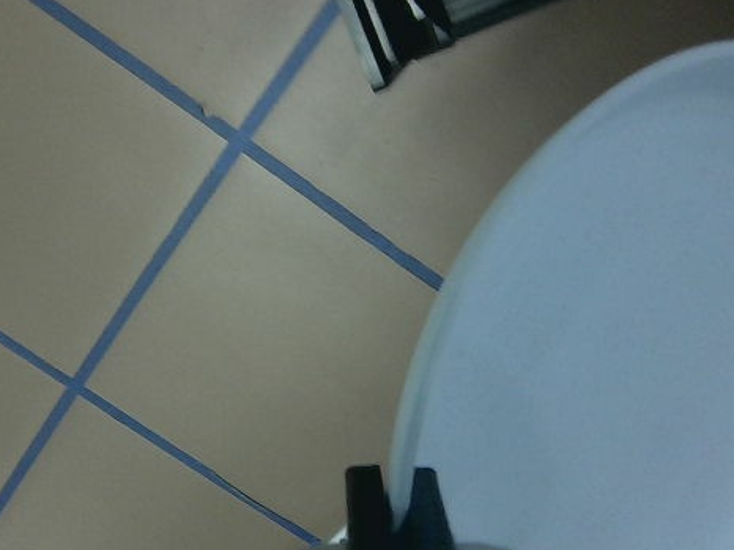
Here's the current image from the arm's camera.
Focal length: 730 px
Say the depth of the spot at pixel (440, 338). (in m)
Its depth is about 0.175 m.

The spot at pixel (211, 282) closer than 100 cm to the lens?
Yep

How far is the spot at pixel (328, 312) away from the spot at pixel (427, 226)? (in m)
Approximately 0.093 m.

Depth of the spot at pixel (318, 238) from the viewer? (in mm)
472 mm.

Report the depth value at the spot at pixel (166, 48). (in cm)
42.7 cm, roughly.

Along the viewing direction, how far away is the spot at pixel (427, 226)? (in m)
Around 0.461 m.

